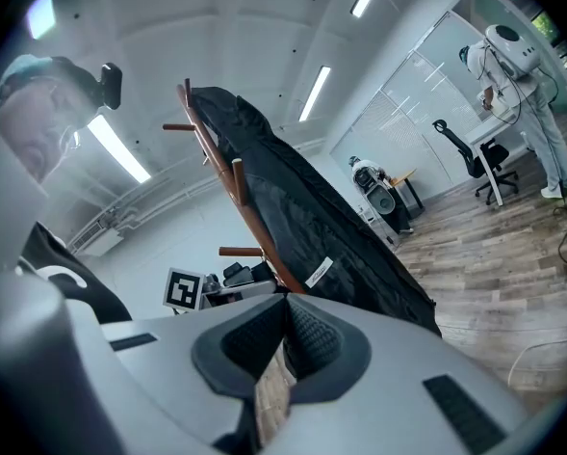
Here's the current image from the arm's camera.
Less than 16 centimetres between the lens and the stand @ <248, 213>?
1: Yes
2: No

2: No

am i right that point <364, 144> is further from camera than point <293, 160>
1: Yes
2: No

1: Yes

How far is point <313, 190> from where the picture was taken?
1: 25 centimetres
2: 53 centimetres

1: 25 centimetres

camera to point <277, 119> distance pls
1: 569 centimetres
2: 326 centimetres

2: 326 centimetres

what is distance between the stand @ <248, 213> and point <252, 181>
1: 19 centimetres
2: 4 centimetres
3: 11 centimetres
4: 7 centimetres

4: 7 centimetres

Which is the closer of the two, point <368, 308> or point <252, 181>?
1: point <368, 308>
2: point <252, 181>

1: point <368, 308>

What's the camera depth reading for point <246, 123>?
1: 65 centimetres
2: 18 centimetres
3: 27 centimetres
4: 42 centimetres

3: 27 centimetres

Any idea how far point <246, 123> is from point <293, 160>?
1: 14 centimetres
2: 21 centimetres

1: 14 centimetres

